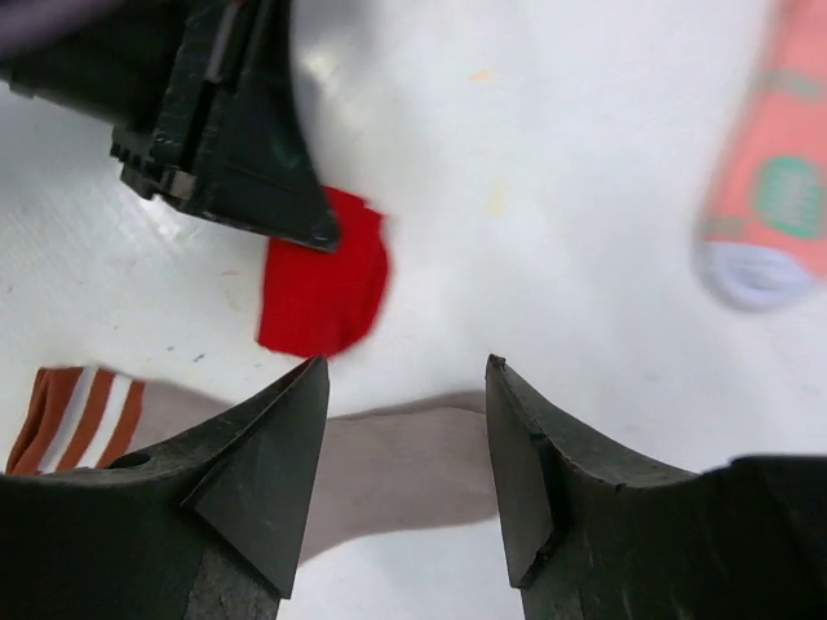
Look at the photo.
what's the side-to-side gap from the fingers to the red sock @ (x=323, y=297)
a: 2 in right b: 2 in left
b
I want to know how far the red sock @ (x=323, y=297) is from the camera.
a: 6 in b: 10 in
b
